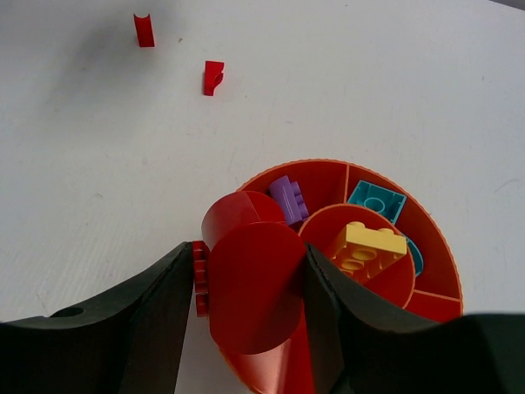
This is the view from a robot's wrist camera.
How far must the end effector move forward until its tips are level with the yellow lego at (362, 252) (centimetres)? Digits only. 1.7
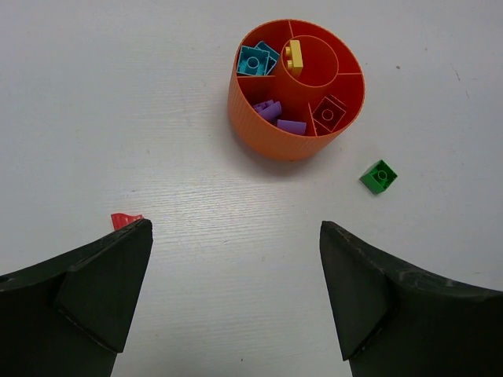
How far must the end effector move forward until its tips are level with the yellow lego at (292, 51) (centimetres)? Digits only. 22.0
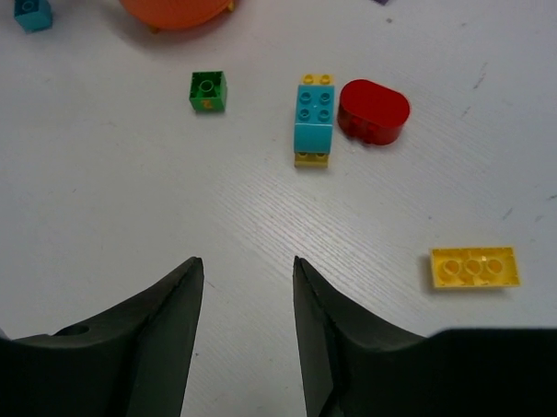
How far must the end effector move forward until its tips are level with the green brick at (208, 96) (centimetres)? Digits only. 24.2
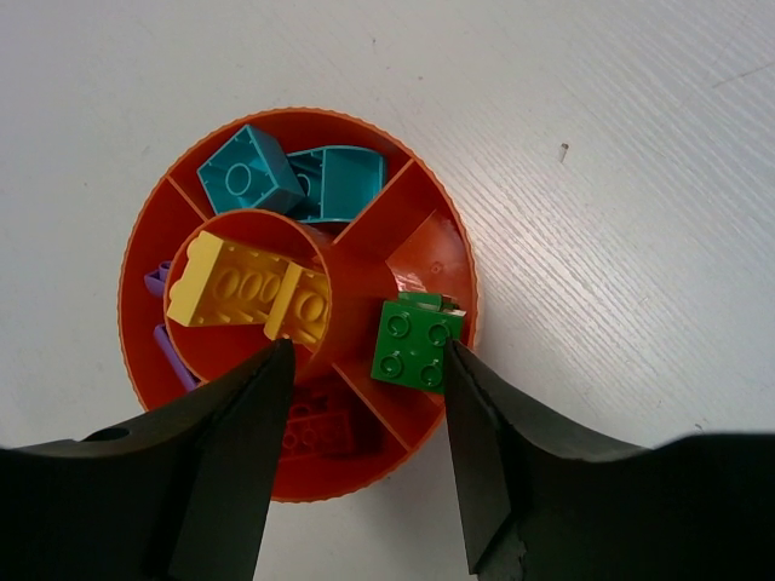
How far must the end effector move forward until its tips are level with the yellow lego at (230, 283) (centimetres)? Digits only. 2.5
